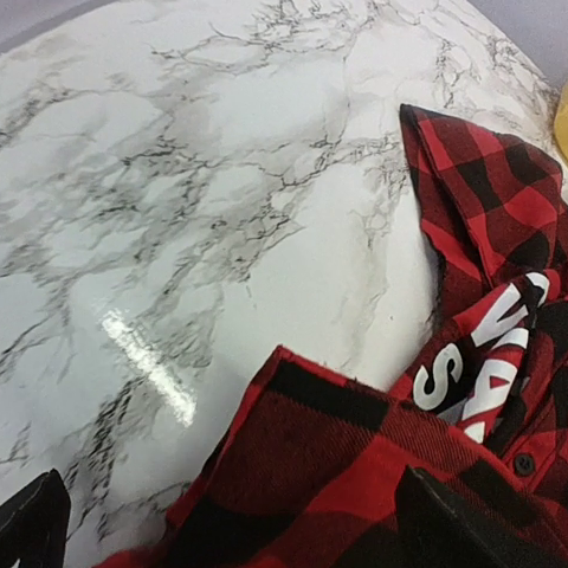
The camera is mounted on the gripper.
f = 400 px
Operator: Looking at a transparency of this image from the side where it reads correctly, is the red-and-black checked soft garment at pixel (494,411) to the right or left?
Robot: Right
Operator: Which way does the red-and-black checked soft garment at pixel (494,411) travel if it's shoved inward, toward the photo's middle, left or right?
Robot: Left
